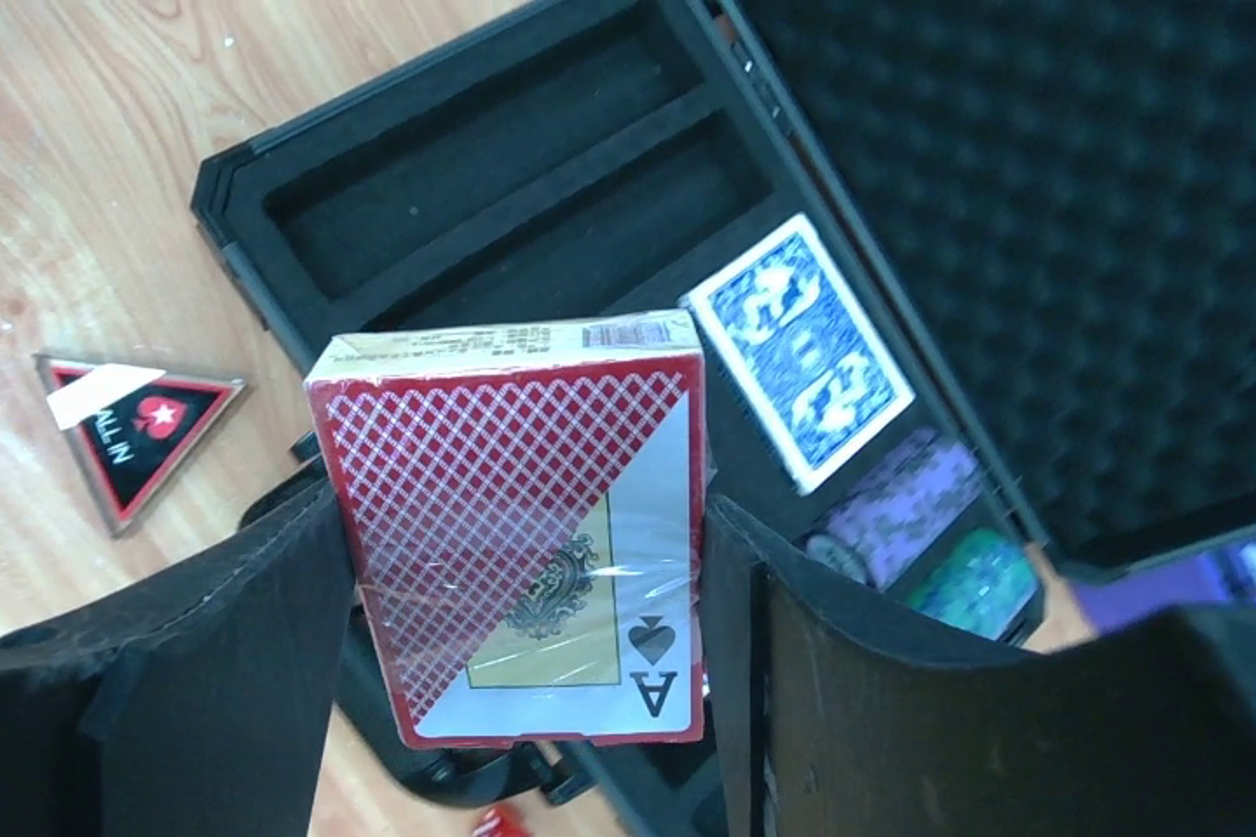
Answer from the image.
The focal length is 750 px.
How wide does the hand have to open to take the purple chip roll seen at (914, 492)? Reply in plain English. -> It measures about 3.5 centimeters.
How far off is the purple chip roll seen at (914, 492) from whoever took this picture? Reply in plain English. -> 29.1 centimeters.
